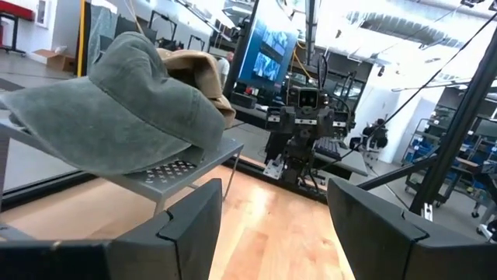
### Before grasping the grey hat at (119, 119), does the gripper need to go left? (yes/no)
Yes

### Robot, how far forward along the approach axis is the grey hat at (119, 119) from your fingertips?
Roughly 15.0 cm ahead of the tips.

